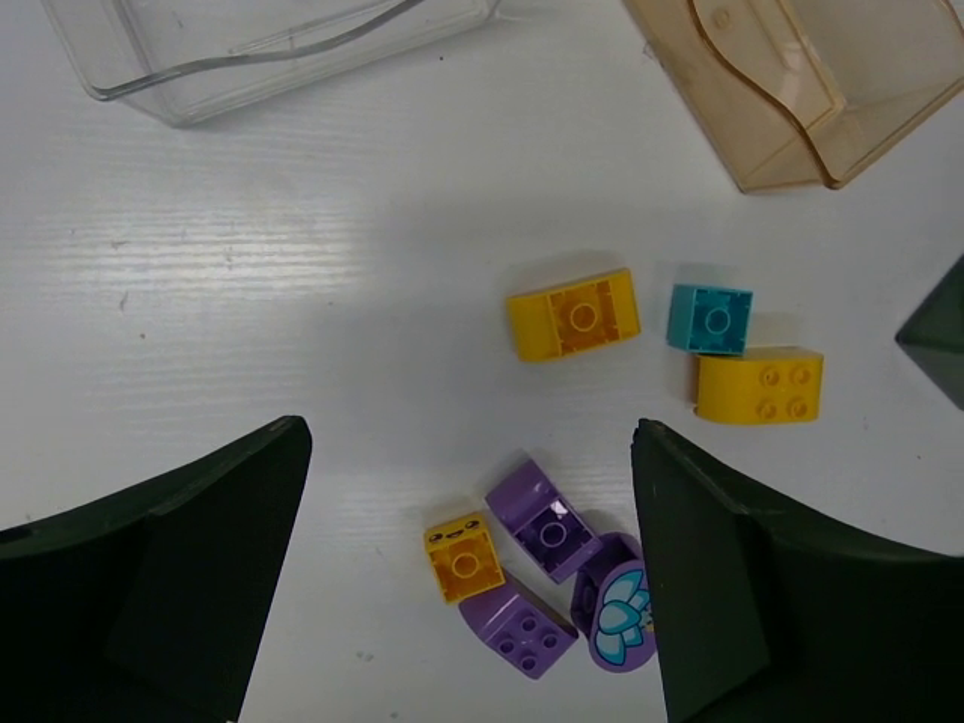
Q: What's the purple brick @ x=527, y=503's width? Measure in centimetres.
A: ~3.1 centimetres
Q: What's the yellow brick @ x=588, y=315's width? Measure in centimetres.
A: ~3.2 centimetres
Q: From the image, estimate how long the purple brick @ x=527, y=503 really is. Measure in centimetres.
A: ~5.7 centimetres
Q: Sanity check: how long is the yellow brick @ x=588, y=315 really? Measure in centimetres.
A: ~5.8 centimetres
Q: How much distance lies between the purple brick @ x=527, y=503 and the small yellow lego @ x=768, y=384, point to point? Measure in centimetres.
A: ~12.7 centimetres
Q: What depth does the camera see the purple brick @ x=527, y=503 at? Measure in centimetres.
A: ~28.9 centimetres
